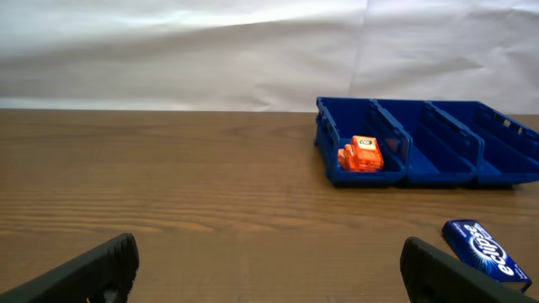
- how much further does the gripper need to advance to be level with the blue candy pack
- 14.3 cm
- how much further does the gripper need to advance to be level with the blue tray at pixel (453, 144)
- 31.9 cm
- How much do the fingers need to go left or right to get in line with the blue tray at pixel (453, 144)?
- 26.7 cm right
- so is the blue candy pack left of the tool tip or what
(Y/N)
- N
